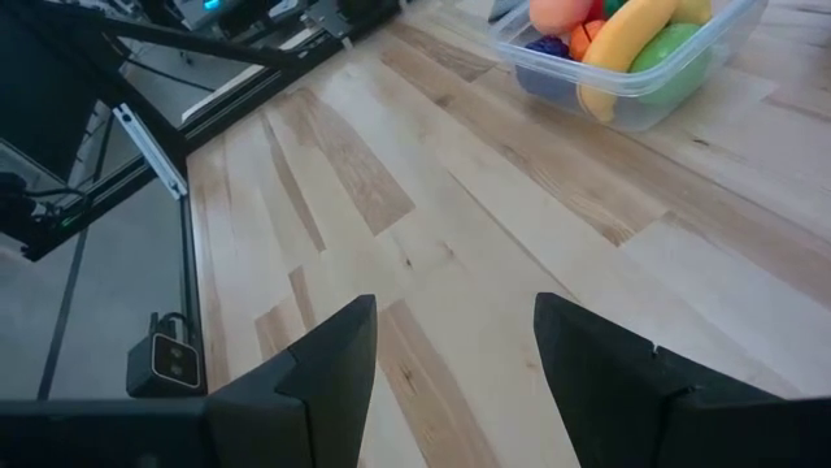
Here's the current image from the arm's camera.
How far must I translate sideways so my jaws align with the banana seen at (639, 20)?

0.149 meters right

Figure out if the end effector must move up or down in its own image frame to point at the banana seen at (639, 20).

up

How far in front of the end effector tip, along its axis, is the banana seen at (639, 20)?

about 0.241 meters

